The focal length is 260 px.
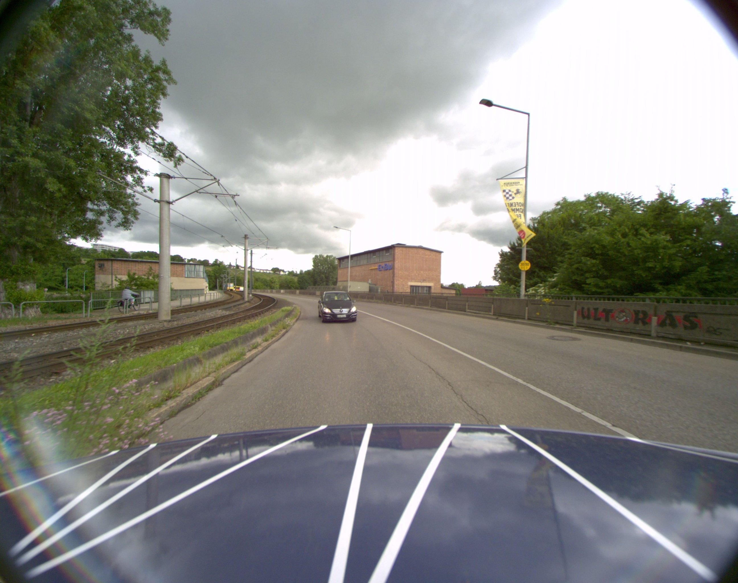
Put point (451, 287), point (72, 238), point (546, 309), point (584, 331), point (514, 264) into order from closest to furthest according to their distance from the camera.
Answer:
point (584, 331), point (546, 309), point (72, 238), point (514, 264), point (451, 287)

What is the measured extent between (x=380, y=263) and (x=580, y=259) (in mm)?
33612

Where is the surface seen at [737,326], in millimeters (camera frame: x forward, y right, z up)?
(5355, 7590, -665)

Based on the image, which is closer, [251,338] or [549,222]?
[251,338]

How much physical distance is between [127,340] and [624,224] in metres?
22.8

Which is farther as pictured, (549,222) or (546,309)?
(549,222)

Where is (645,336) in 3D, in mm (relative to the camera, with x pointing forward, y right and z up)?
(6912, 7335, -1128)

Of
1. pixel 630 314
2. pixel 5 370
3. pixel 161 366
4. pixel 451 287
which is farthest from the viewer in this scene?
pixel 451 287

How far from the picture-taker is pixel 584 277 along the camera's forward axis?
14213mm

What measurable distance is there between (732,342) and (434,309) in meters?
13.1

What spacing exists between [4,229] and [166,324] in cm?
833

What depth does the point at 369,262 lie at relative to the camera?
4987 centimetres

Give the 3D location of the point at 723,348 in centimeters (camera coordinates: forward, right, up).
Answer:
(603, 823, -125)

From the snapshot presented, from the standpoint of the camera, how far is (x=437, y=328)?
36.4ft

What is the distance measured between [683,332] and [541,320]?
4.06 metres

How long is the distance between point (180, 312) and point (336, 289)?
89.6 ft

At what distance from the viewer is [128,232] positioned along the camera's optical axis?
653 inches

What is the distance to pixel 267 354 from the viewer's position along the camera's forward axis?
23.4ft

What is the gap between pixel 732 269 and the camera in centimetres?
1136

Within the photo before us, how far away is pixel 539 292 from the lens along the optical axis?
16563 millimetres

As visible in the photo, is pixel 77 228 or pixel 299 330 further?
pixel 77 228

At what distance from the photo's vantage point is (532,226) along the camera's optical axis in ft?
74.8

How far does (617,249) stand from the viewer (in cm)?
1249
